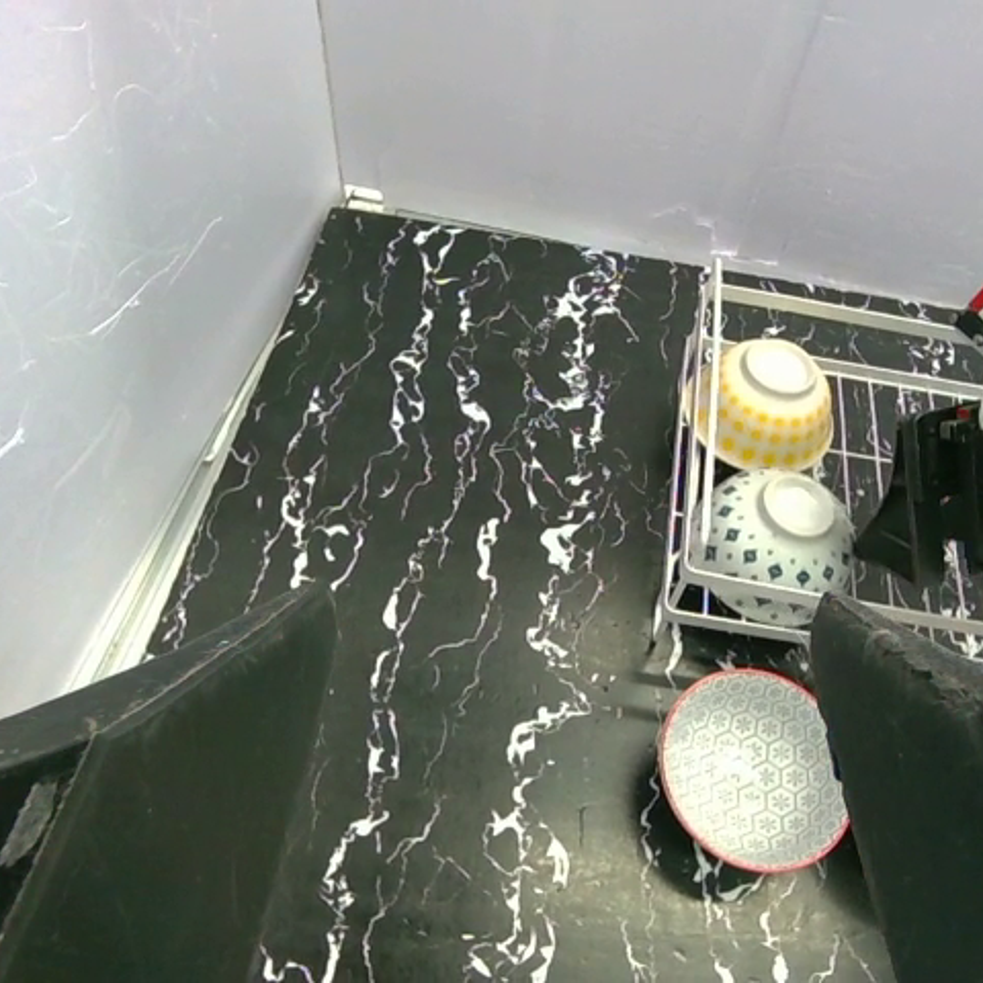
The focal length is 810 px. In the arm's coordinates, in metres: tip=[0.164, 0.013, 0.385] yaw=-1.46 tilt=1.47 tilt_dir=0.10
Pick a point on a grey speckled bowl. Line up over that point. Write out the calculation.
Grey speckled bowl: pixel (752, 789)
Where the gripper would land: (484, 895)
Error right in the image: about 0.156 m
Error up in the image: about 0.058 m
Image right, in the arm's axes = (cos(yaw), sin(yaw)) = (cos(-1.46), sin(-1.46)) = (0.111, -0.994)
Image up, in the arm's axes = (-sin(yaw), cos(yaw)) = (0.994, 0.111)
Move = error right * image right + error up * image up = 0.156 * (0.111, -0.994) + 0.058 * (0.994, 0.111) = (0.075, -0.149) m
Goal = tip + move = (0.164, 0.013) + (0.075, -0.149) = (0.239, -0.136) m
Distance to move = sqrt(0.075^2 + (-0.149)^2) = 0.167 m
Already lined up (within 0.02 m)? 0.167 >= 0.02, so no
